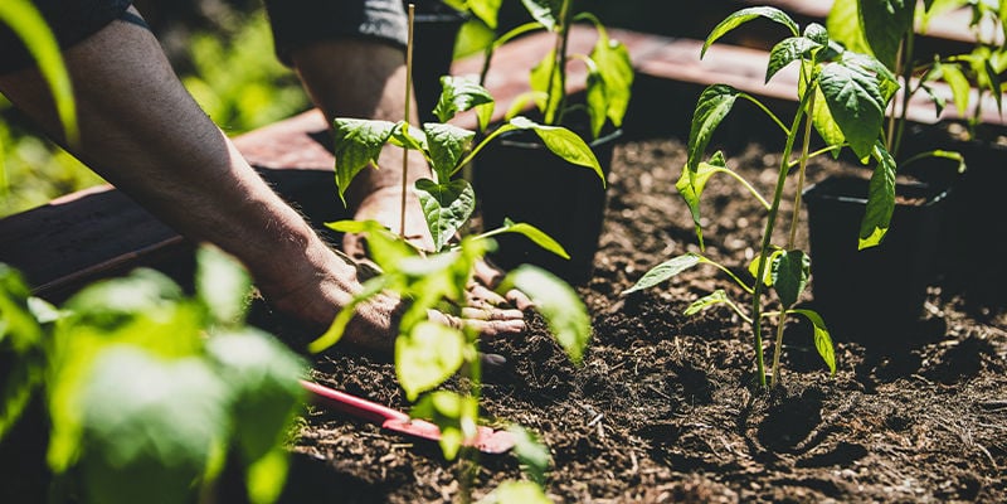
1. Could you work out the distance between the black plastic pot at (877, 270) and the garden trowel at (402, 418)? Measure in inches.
21.1
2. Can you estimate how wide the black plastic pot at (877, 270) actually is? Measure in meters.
0.128
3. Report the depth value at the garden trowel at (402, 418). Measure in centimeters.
125.5
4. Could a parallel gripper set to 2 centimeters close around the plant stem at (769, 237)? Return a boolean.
True
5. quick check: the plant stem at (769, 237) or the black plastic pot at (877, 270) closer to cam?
plant stem
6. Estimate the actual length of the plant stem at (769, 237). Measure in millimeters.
268
